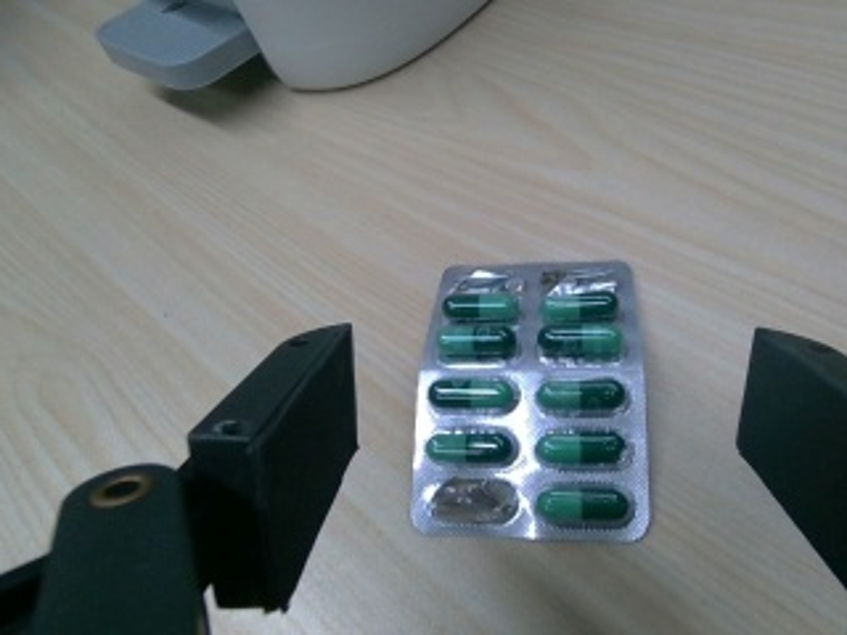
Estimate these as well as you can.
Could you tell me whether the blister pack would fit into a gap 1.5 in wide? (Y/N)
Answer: N
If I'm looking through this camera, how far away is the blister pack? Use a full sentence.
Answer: The blister pack lies at roughly 5.4 in from the camera.
